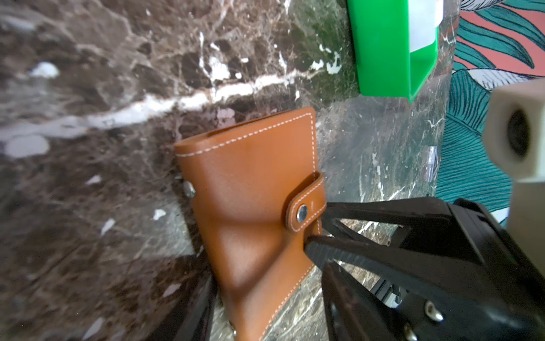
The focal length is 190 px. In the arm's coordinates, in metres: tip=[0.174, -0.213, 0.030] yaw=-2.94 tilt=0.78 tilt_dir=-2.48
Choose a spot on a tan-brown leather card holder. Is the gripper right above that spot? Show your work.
Tan-brown leather card holder: pixel (248, 166)
Spot straight below the gripper: (261, 272)
Offset right in the image ≈ -0.009 m
Offset up in the image ≈ 0.052 m
Image right, in the arm's axes = (cos(yaw), sin(yaw)) = (cos(-2.94), sin(-2.94)) = (-0.980, -0.200)
Image up, in the arm's axes = (-sin(yaw), cos(yaw)) = (0.200, -0.980)
Move = offset right × image right + offset up × image up = -0.009 × (-0.980, -0.200) + 0.052 × (0.200, -0.980) = (0.019, -0.049) m
New position = tip + move = (0.174, -0.213) + (0.019, -0.049) = (0.193, -0.262) m
Length of the move = √(0.019² + (-0.049)²) = 0.053 m
Lined up (within 0.02 m)? 0.053 ≥ 0.02, so no
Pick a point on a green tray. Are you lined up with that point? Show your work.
Green tray: pixel (394, 71)
Spot straight below the gripper: (261, 272)
Offset right in the image ≈ 0.117 m
Offset up in the image ≈ 0.108 m
Image right, in the arm's axes = (cos(yaw), sin(yaw)) = (cos(-2.94), sin(-2.94)) = (-0.980, -0.200)
Image up, in the arm's axes = (-sin(yaw), cos(yaw)) = (0.200, -0.980)
Move = offset right × image right + offset up × image up = 0.117 × (-0.980, -0.200) + 0.108 × (0.200, -0.980) = (-0.093, -0.129) m
New position = tip + move = (0.174, -0.213) + (-0.093, -0.129) = (0.081, -0.342) m
Length of the move = √((-0.093)² + (-0.129)²) = 0.159 m
Lined up (within 0.02 m)? 0.159 ≥ 0.02, so no
